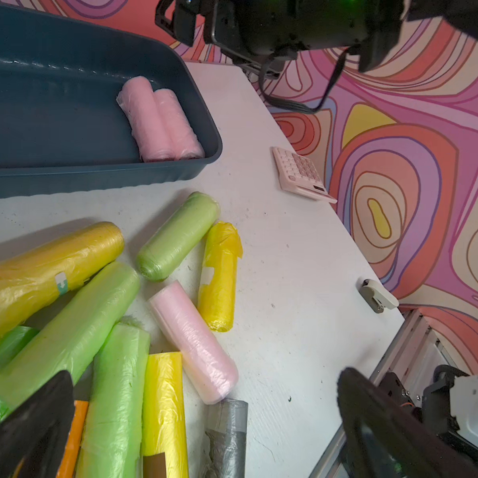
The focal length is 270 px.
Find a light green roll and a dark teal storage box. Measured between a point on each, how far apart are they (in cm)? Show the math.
Light green roll: at (64, 347), depth ≈ 22.8 cm
Dark teal storage box: at (16, 77), depth ≈ 38.4 cm
Gap in the image plane ≈ 33.7 cm
Depth gap = 38.4 - 22.8 = 15.6 cm
Straight-line distance = √(gap in the image plane² + depth gap²) = √(33.7² + 15.6²) = 37.1 cm
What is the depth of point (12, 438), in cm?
6.8
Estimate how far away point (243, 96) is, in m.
0.662
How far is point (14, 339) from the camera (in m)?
0.233
